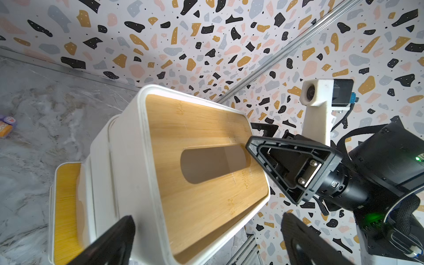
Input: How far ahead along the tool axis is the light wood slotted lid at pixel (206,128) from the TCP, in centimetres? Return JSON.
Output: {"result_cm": 8.0}
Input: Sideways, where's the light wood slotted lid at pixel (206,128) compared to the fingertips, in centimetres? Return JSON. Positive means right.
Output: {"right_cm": -0.4}
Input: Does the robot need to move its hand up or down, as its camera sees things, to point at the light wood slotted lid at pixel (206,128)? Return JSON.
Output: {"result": "up"}
